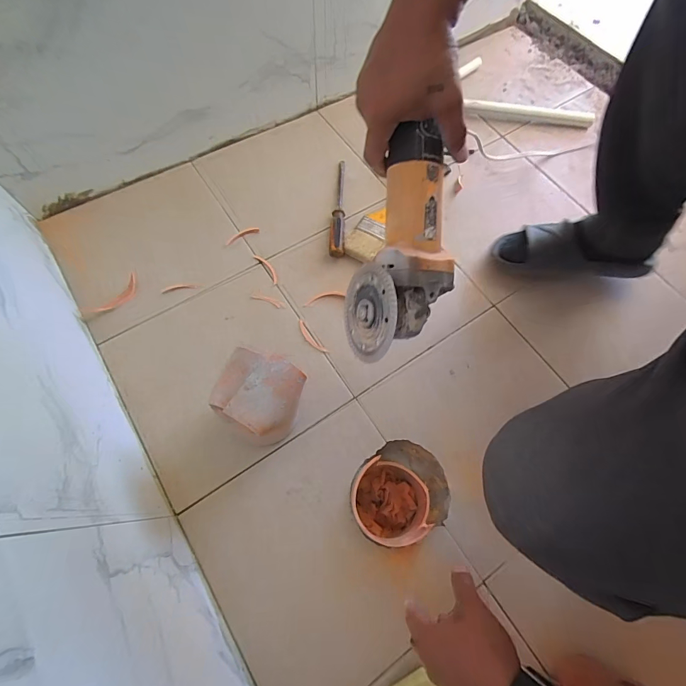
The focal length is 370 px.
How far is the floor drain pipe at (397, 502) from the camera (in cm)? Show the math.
Edge pixels: (392, 461), (392, 548)
True size ~ 13.0 cm
Size in the image = 548 - 461 = 87 px
Depth = focal length * true size / size in the image = 370 * 13.0 / 87 = 55.3 cm
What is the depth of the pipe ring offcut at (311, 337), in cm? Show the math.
Edge pixels: (298, 319), (326, 353)
True size ~ 7.2 cm
Size in the image = sqrt((326 - 298)**2 + (353 - 319)**2) = 44 px
Depth = focal length * true size / size in the image = 370 * 7.2 / 44 = 60.5 cm
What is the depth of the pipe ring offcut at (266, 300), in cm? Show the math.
Edge pixels: (251, 295), (283, 306)
True size ~ 5.8 cm
Size in the image = sqrt((283 - 251)**2 + (306 - 295)**2) = 34 px
Depth = focal length * true size / size in the image = 370 * 5.8 / 34 = 63.1 cm
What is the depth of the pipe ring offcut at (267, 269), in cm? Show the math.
Edge pixels: (254, 255), (277, 284)
True size ~ 6.5 cm
Size in the image = sqrt((277 - 254)**2 + (284 - 255)**2) = 37 px
Depth = focal length * true size / size in the image = 370 * 6.5 / 37 = 65.0 cm
